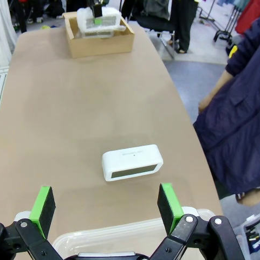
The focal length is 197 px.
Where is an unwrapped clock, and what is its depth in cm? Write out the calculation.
Pixel: (133, 162)
Edge pixels: (102, 167), (161, 157)
Span in the image = √((161 - 102)² + (167 - 157)²) = 60 px
Real span ≈ 13.6 cm
Distance from the camera = focal length · real span / span in the image = 197 · 13.6 / 60 = 44.7 cm
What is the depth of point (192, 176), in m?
0.485
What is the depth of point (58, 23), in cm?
245.6
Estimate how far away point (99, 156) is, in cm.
50.5
